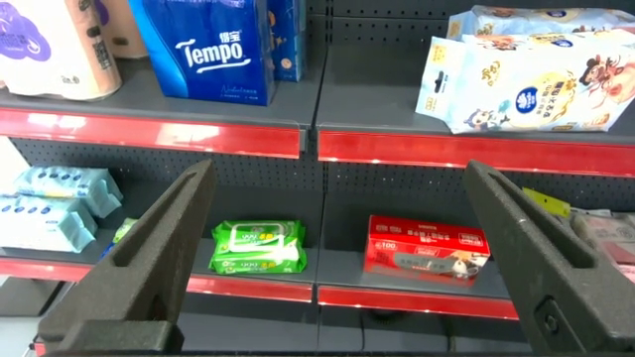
Q: What distance separates the surface at (184, 19) from the camera? Reply in plain English.
A: That's 38.6 centimeters.
Q: Estimate how far from the lens the white packs at (526, 69) is. Reply in plain English.
A: About 36.3 centimeters from the camera.
Q: Is the surface at (520, 277) less than 5 centimeters out from the lens? Return a boolean.
A: False
